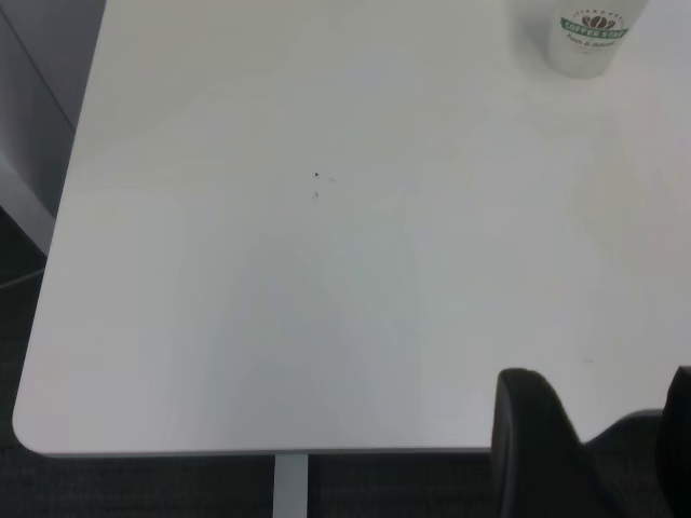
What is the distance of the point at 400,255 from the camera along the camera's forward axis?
53.8cm

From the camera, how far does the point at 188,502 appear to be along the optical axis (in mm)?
1336

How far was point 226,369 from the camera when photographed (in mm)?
497

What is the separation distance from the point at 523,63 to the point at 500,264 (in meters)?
0.22

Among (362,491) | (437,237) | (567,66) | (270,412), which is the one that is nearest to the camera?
(270,412)

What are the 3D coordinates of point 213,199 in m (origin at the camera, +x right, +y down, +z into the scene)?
(-0.120, -0.058, 0.568)

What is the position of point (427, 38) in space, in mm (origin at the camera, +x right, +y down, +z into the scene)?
(72, -222, 646)

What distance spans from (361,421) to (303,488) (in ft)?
2.93

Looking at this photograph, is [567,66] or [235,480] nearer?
[567,66]

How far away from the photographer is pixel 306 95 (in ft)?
2.03

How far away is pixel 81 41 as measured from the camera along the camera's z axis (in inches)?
42.64

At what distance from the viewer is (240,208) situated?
1.846 ft

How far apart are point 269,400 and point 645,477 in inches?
43.43

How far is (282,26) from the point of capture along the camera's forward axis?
2.162 feet

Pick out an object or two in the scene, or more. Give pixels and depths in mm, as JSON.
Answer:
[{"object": "cup", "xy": [583, 32], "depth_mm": 582}]

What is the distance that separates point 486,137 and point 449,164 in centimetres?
4.4

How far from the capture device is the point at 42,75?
1.01 m

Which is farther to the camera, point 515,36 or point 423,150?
point 515,36
